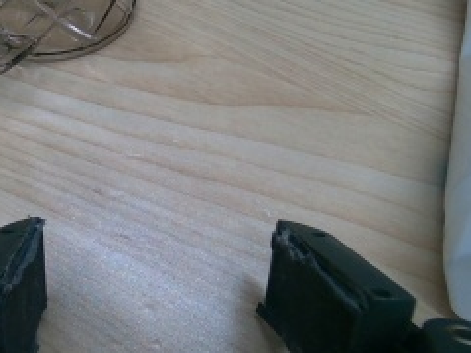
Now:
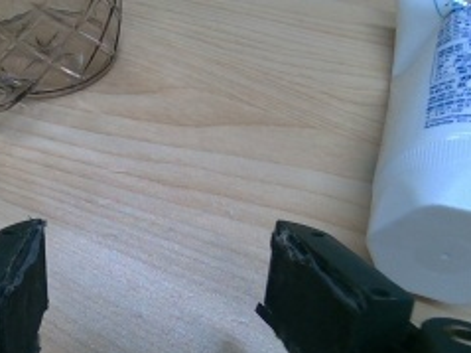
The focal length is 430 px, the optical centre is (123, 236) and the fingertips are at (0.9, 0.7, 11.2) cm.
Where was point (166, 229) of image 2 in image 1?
[190, 232]
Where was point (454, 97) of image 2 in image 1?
out of view
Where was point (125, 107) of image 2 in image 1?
[143, 77]
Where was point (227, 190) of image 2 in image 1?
[263, 186]
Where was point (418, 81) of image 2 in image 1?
out of view
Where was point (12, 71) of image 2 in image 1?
[10, 27]
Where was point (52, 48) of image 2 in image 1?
[58, 1]
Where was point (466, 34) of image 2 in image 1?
out of view
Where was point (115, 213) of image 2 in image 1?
[128, 209]
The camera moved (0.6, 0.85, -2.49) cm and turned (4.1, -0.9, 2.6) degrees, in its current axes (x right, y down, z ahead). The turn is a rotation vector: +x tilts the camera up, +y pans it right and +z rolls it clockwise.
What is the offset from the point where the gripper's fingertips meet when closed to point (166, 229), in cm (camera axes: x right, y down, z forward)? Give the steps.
In image 1: (190, 232)
Lens distortion: small
Without the rotation = (190, 232) rotated by (-4.1, 0.9, -2.6) degrees = (198, 260)
Parallax in x = 198 - 166 = 32 px
Pixels from centre = 198 - 123 = 75 px
Depth = (focal length × move right - pixels from centre × move ahead) / parallax = (430 × 0.6 - 75 × (-2.49)) / 32 = (258 - (-186.75)) / 32 = 444.75 / 32 = 13.9 cm
Right of the camera = (x - centre x) × depth / focal length = (166 - 123) × 13.9 / 430 = 1.4 cm
Down from the camera = (y - centre y) × depth / focal length = (229 - 236) × 13.9 / 430 = -0.2 cm
From the fingertips = (right, down, depth) - fingertips = (1.4, -0.2, 13.9) - (0.9, 0.7, 11.2) = (0.5, -0.9, 2.7) cm
Between the fingers? no
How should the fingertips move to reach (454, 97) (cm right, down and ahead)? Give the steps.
In image 1: out of view, so can't triangulate
Depth by eye ≈ 12.0 cm
Right of the camera = (x - centre x) × depth / focal length = (454 - 123) × 12.0 / 430 = 9.2 cm
Down from the camera = (y - centre y) × depth / focal length = (97 - 236) × 12.0 / 430 = -3.9 cm
From the fingertips = (right, down, depth) - fingertips = (9.2, -3.9, 12.0) - (0.9, 0.7, 11.2) = (8.3, -4.6, 0.8) cm
Between the fingers? no
